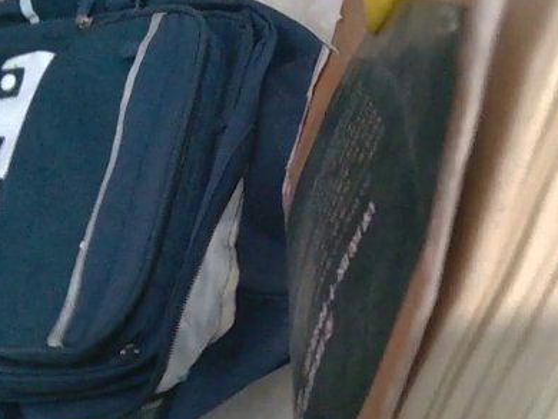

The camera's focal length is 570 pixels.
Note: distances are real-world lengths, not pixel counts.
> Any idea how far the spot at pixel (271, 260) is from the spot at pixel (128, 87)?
15.7 centimetres.
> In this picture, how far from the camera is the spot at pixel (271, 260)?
29.5 centimetres.
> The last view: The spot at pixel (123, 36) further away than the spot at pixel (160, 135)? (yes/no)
Yes.
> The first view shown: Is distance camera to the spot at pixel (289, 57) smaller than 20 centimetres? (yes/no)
No.
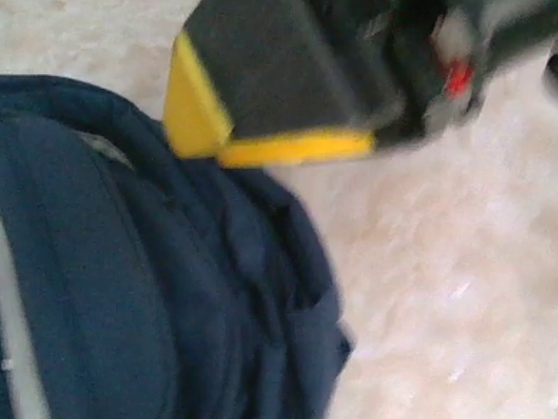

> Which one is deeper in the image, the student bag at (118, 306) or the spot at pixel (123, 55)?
The spot at pixel (123, 55).
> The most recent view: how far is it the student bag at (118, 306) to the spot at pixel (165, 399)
4.2 centimetres.
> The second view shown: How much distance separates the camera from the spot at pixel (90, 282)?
22.2 centimetres.
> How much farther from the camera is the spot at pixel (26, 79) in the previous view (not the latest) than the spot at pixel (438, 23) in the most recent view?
29.3 centimetres.
